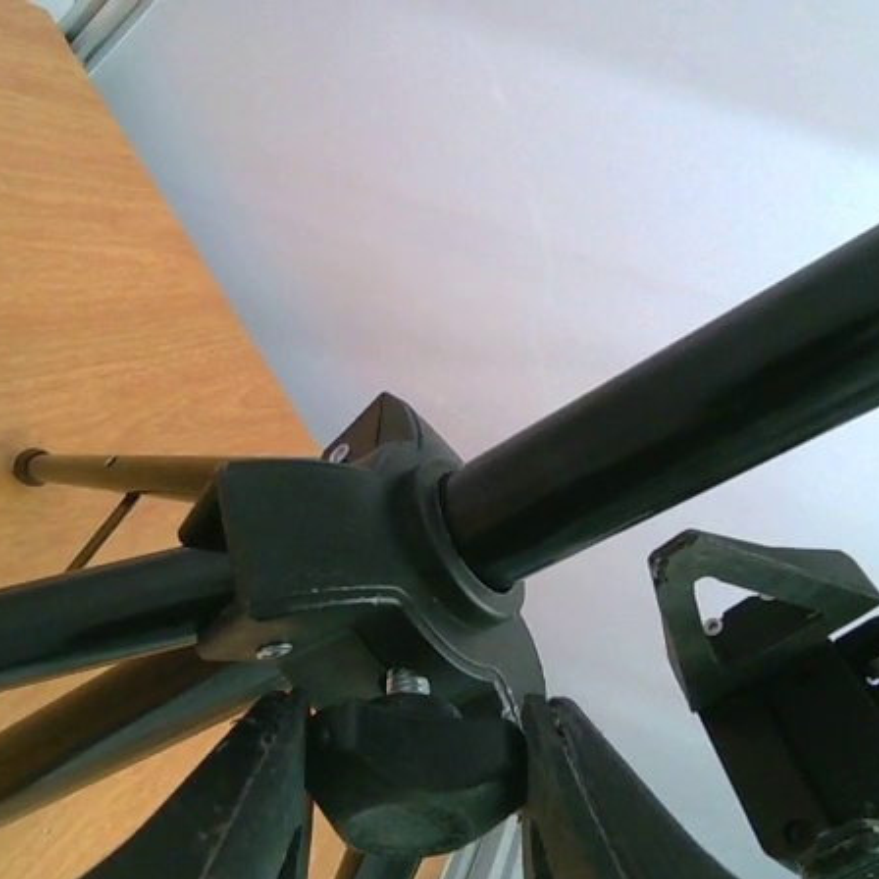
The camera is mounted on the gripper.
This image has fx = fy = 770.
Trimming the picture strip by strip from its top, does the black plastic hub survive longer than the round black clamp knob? no
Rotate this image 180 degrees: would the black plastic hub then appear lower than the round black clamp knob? yes
